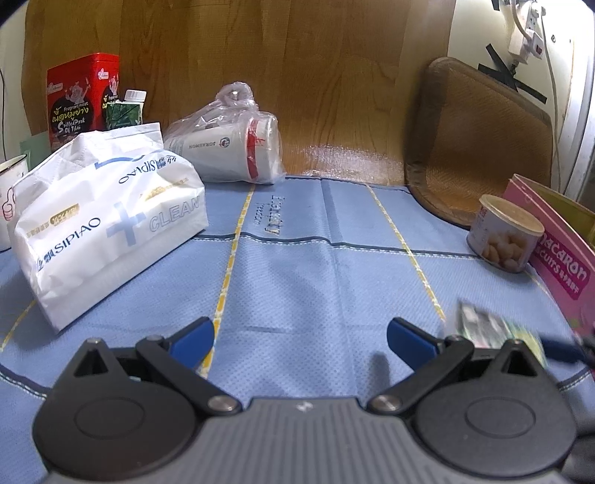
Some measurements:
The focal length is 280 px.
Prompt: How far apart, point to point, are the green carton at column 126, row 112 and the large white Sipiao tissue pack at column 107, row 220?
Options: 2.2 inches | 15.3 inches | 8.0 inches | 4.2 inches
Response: 8.0 inches

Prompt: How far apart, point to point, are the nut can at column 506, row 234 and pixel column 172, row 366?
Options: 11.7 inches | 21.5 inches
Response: 11.7 inches

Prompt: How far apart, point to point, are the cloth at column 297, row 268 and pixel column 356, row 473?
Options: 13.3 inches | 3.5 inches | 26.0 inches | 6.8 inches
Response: 6.8 inches

